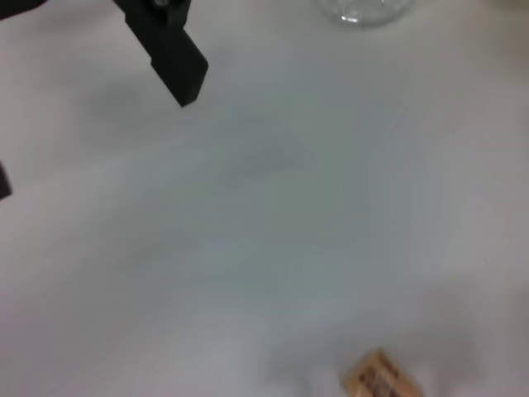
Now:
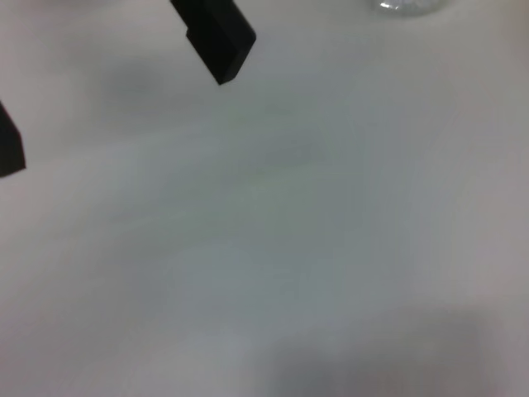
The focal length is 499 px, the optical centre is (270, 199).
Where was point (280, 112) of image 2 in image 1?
[249, 126]
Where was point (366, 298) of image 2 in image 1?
[331, 292]
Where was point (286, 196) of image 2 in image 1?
[257, 203]
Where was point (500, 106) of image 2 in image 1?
[449, 111]
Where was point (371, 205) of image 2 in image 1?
[334, 208]
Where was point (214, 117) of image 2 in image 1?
[189, 134]
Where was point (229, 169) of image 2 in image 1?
[205, 181]
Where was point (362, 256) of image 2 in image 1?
[327, 255]
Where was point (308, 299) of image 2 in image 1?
[279, 296]
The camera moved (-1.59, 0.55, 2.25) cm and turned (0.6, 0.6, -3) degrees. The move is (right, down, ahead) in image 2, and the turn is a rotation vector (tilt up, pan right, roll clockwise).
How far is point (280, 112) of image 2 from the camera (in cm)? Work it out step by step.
Match in image 1: (249, 126)
Lens distortion: small
With the camera's turn undone = (249, 126) rotated by (-0.6, -0.6, 3) degrees = (248, 130)
Disparity in x = 248 - 280 = -32 px
Pixels from centre = 248 - 270 = -22 px
Depth = (focal length × move right - pixels from centre × move ahead) / disparity = (499 × (-1.59) - (-22) × 2.25) / (-32) = (-793.41 - (-49.5)) / (-32) = -743.91 / (-32) = 23.2 cm
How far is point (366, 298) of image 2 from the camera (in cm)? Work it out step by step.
Match in image 1: (331, 292)
Lens distortion: small
With the camera's turn undone = (331, 292) rotated by (-0.6, -0.6, 3) degrees = (321, 300)
Disparity in x = 321 - 366 = -45 px
Pixels from centre = 321 - 270 = 51 px
Depth = (focal length × move right - pixels from centre × move ahead) / disparity = (499 × (-1.59) - 51 × 2.25) / (-45) = (-793.41 - 114.75) / (-45) = -908.16 / (-45) = 20.2 cm
